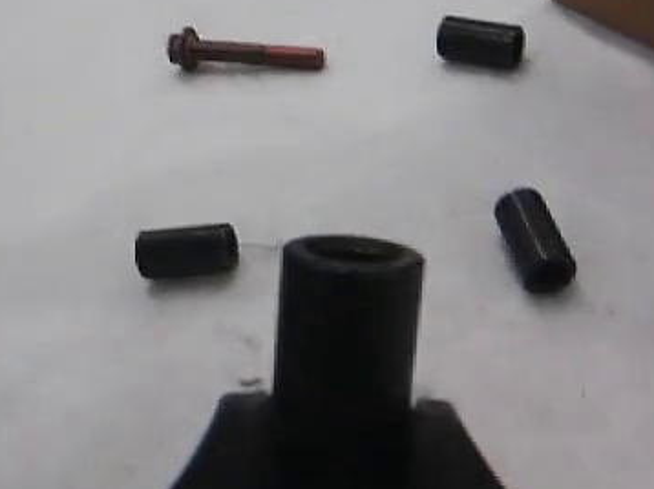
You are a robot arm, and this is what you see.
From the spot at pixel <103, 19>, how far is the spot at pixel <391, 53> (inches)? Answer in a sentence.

The spot at pixel <103, 19> and the spot at pixel <391, 53> sit about 6.3 inches from each other.

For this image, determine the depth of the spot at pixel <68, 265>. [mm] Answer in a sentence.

The camera is separated from the spot at pixel <68, 265> by 336 millimeters.

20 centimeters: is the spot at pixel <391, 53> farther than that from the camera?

yes

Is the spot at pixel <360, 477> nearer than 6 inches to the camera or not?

yes

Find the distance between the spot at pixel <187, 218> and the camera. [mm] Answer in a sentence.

From the lens, the spot at pixel <187, 218> is about 339 millimeters away.

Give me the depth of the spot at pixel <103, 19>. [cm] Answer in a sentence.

From the viewpoint of this photo, the spot at pixel <103, 19> is 45.2 centimeters away.

